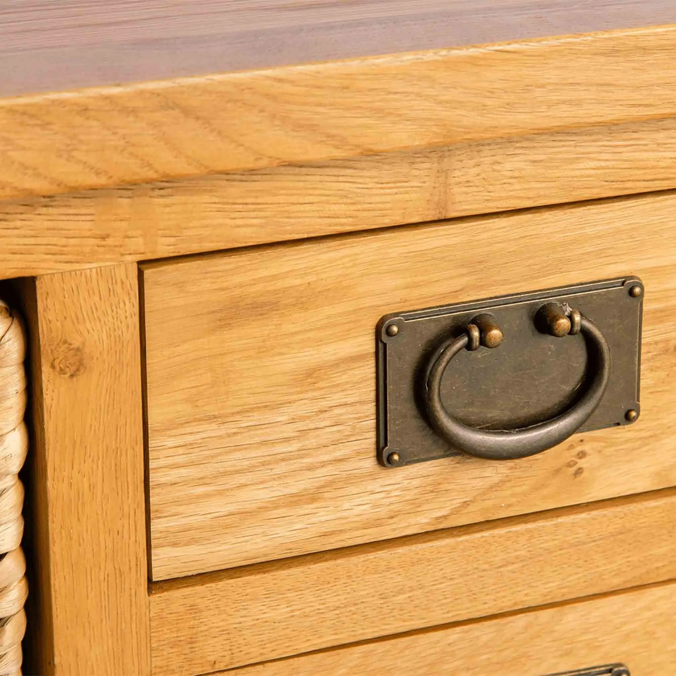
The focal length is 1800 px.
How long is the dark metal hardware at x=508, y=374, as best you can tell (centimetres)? 8.6 centimetres.
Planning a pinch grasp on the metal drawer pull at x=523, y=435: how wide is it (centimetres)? 6.1 centimetres.
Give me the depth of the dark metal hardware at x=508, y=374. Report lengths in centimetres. 58.0 centimetres.
